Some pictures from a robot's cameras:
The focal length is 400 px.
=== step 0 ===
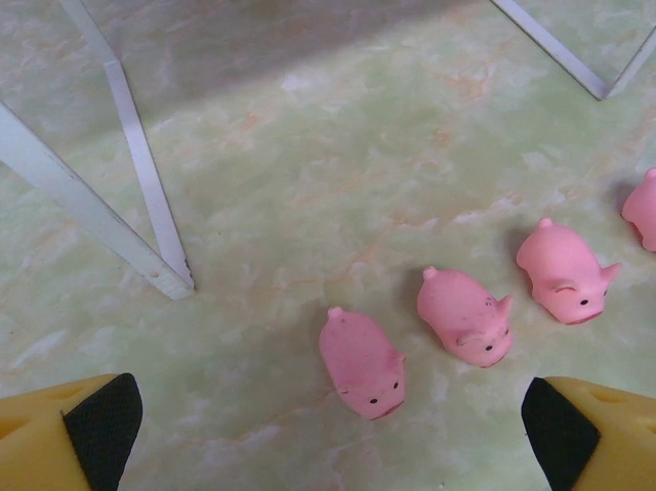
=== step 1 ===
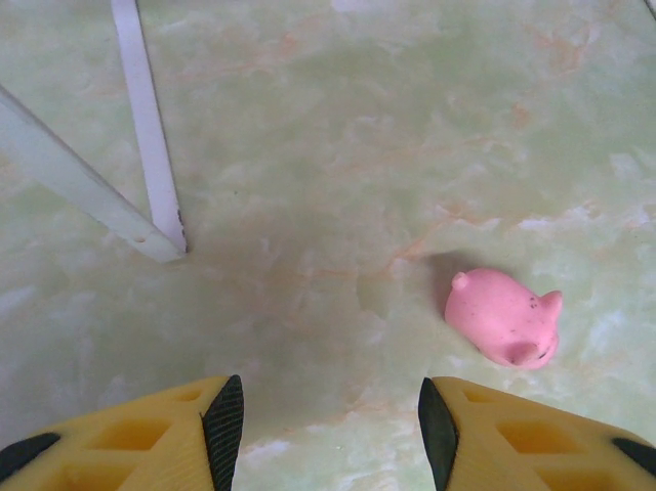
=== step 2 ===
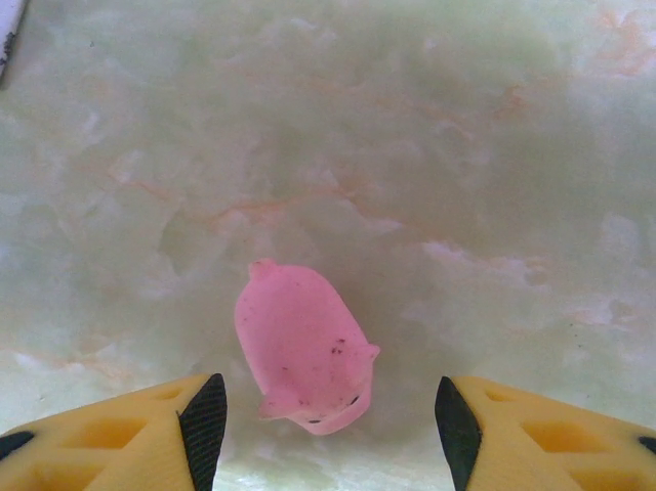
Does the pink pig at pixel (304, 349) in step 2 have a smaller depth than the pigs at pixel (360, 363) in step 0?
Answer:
Yep.
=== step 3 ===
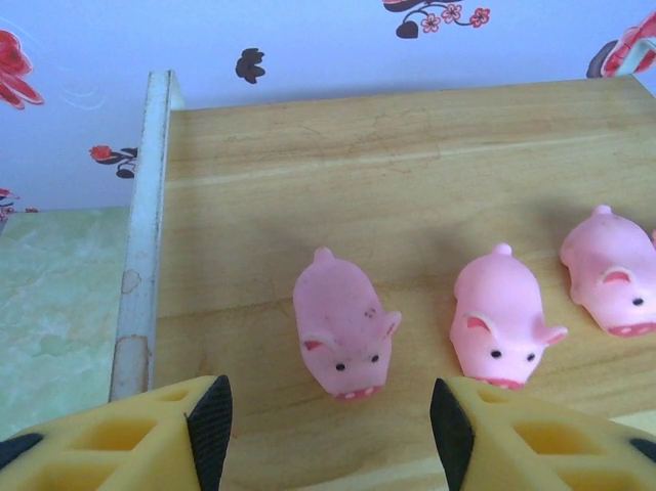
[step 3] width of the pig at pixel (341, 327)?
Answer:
About 1.3 inches.
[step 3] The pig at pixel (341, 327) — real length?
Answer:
About 1.8 inches.
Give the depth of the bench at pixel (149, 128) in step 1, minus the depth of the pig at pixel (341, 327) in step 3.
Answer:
2.4 inches.
